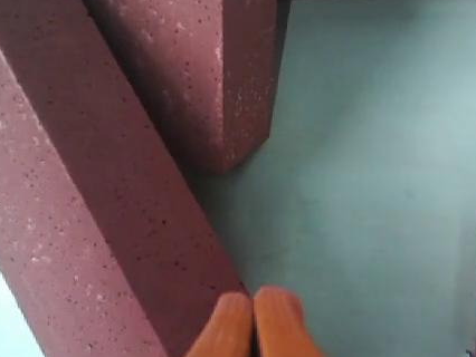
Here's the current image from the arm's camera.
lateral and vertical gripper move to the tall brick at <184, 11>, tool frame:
Left 2.8 cm, up 5.9 cm.
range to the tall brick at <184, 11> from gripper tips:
15.5 cm.
